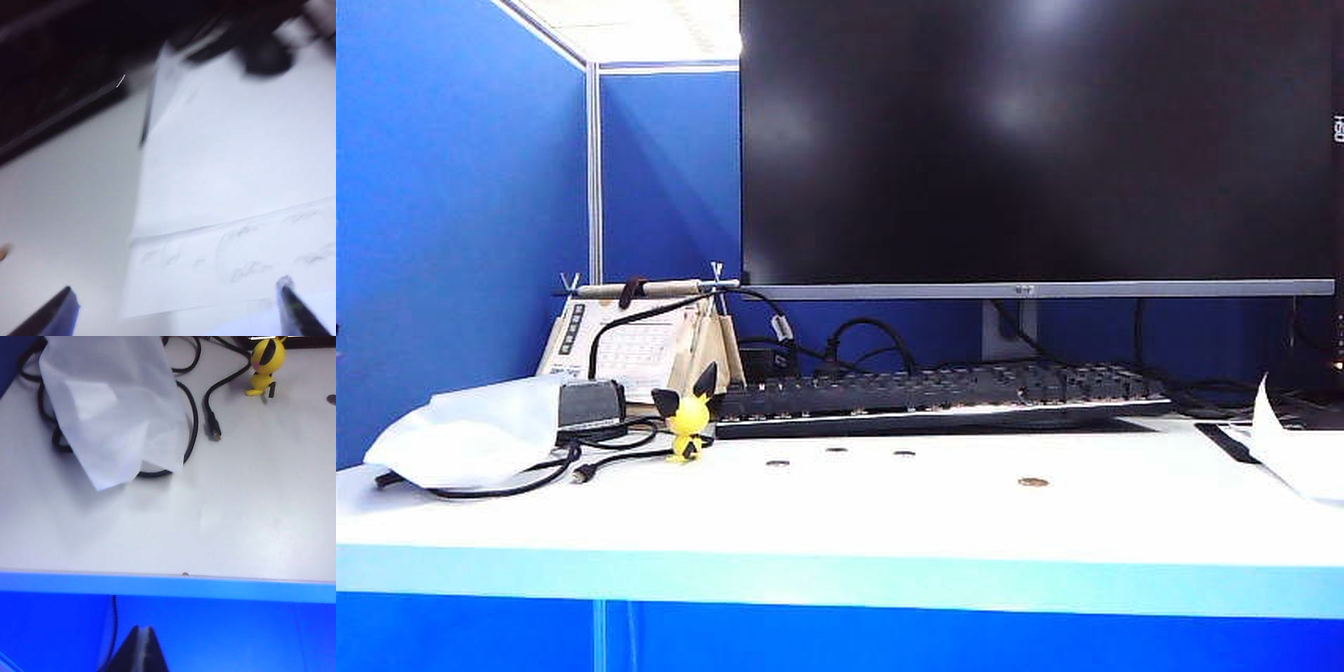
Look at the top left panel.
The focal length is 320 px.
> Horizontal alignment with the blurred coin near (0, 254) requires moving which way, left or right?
left
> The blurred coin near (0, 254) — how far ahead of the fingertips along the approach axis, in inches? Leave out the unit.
6.4
